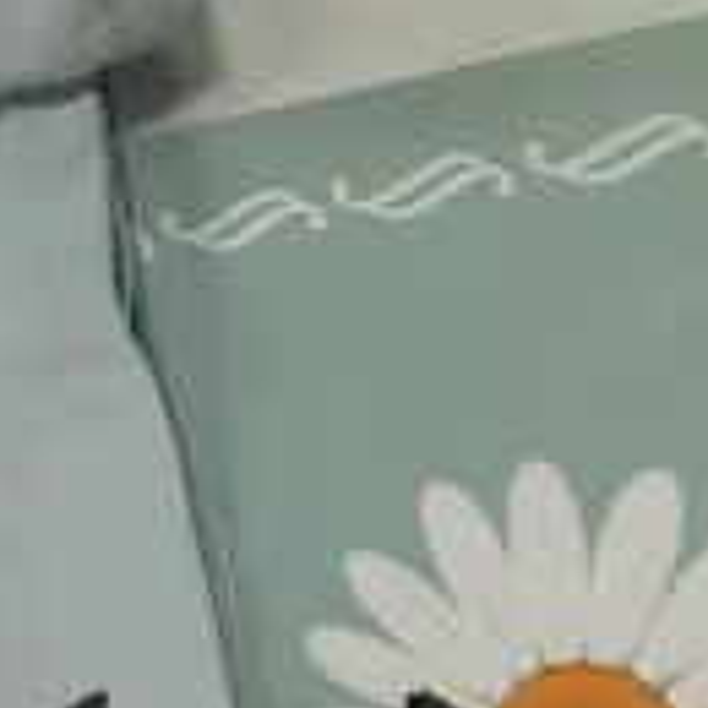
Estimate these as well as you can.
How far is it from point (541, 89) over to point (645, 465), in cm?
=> 7.4 centimetres
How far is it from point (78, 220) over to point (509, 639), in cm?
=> 12.5 centimetres
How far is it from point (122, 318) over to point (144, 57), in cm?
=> 5.2 centimetres
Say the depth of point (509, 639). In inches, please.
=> 10.3 inches
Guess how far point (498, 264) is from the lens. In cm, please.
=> 24.3 centimetres
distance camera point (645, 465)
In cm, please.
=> 24.7 centimetres
